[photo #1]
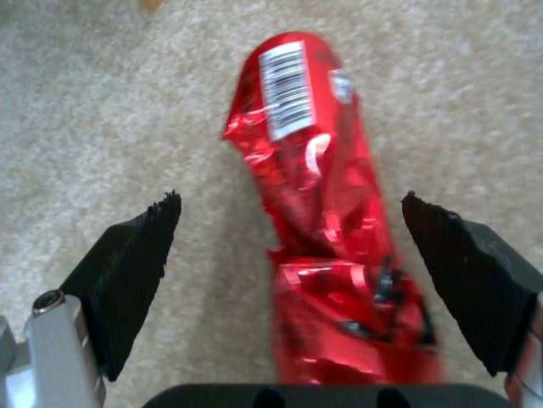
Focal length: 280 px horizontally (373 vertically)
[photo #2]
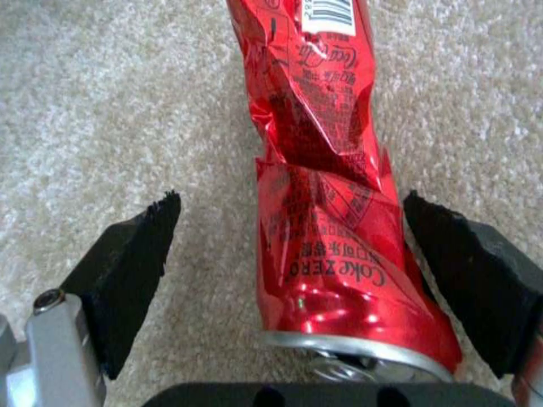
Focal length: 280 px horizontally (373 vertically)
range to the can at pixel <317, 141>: 0.090 m
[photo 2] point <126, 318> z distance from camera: 0.083 m
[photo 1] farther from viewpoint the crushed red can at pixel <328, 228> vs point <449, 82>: point <449, 82>
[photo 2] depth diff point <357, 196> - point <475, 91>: -0.045 m
